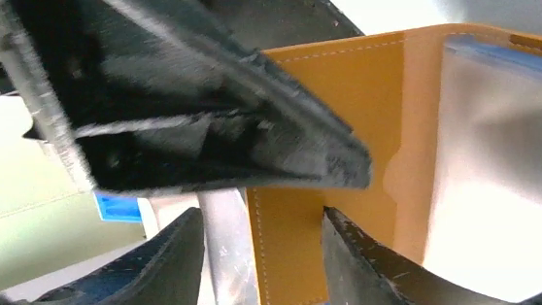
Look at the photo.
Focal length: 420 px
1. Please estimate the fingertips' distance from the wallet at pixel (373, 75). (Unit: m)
0.060 m
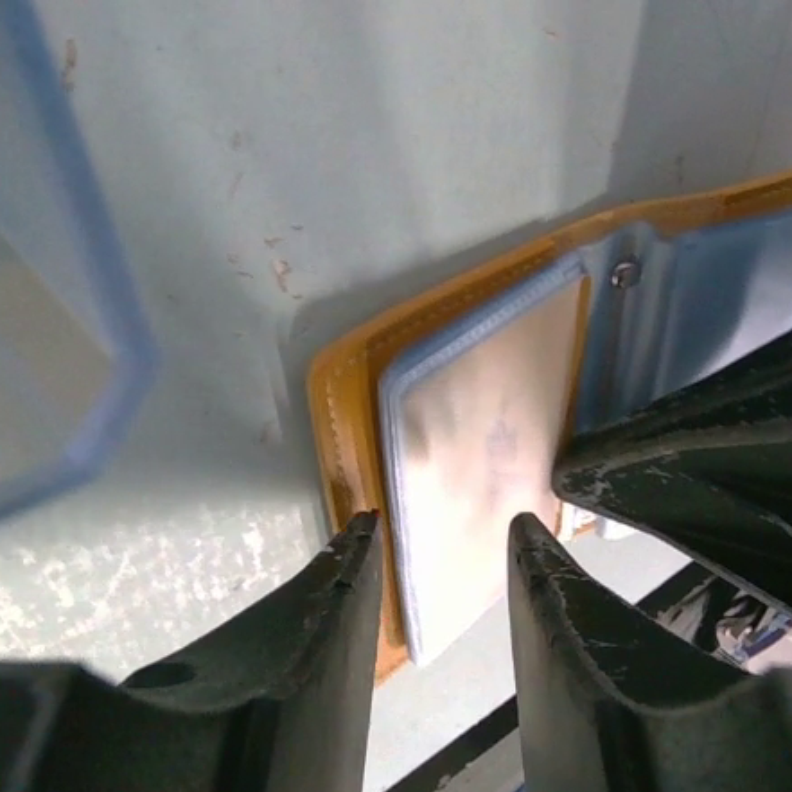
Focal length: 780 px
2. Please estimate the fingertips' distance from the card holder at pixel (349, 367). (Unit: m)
0.038 m
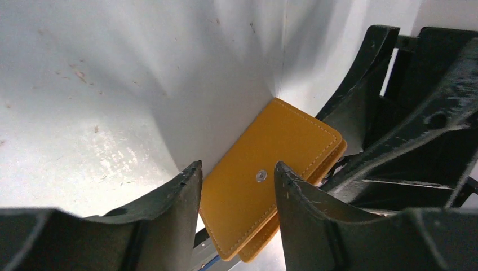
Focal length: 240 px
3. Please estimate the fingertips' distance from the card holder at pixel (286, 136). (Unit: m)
0.049 m
